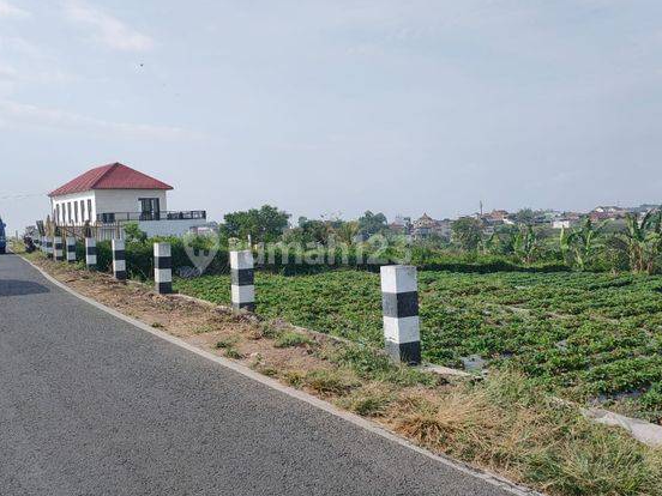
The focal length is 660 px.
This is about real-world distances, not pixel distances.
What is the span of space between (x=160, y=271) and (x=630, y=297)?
25.9 ft

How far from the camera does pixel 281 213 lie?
50344 millimetres

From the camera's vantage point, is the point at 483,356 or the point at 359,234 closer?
the point at 483,356

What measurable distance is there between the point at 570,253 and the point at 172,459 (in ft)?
90.0

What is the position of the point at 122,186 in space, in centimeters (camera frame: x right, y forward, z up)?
(-1787, 5576, 530)

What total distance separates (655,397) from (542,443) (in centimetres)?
158

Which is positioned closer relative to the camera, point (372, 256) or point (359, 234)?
point (372, 256)

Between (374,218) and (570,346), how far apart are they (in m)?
52.5

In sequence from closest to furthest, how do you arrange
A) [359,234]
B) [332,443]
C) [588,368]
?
1. [332,443]
2. [588,368]
3. [359,234]

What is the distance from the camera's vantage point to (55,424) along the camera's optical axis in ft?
13.2

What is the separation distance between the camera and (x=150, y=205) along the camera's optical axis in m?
57.7

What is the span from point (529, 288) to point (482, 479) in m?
10.9

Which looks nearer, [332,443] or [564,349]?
[332,443]

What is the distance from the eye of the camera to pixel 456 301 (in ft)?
35.4

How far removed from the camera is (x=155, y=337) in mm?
6977

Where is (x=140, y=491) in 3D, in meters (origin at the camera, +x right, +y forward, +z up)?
(-0.90, 3.08, -1.16)

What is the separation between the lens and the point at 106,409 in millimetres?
4344

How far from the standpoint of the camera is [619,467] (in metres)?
3.30

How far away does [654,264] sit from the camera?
25.0 metres

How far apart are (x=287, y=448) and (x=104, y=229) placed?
883 inches

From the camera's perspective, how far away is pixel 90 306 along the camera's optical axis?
9.40 meters

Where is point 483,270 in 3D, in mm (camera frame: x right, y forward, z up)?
(5667, 24822, -827)

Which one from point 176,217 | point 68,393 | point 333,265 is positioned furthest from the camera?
point 176,217
